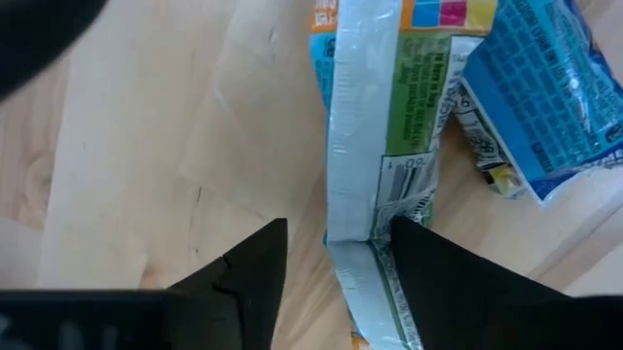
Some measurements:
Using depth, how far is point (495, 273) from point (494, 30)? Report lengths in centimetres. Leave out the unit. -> 5.5
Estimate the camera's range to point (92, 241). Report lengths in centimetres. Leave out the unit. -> 13.9
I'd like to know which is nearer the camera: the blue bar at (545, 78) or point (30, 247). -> blue bar at (545, 78)
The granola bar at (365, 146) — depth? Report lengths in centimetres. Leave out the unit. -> 7.8
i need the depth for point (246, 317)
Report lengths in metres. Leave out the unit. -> 0.063
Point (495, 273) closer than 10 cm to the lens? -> Yes.
